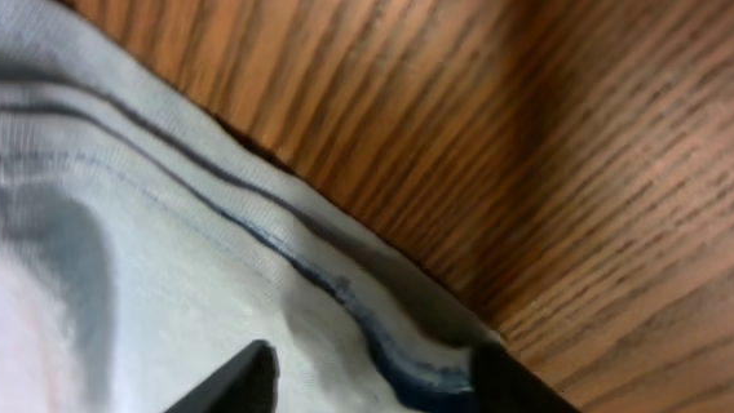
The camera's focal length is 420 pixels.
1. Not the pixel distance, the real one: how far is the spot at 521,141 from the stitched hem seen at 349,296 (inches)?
Close to 2.0 inches.
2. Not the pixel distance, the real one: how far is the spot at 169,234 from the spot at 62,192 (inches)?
Close to 1.2 inches.
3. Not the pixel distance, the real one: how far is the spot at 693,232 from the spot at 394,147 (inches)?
Close to 2.2 inches.
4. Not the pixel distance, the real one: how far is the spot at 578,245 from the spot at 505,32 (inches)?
Close to 1.7 inches.
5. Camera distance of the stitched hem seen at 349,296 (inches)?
Its depth is about 3.9 inches.
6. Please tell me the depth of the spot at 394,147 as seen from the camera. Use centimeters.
That's 7.9 centimeters.
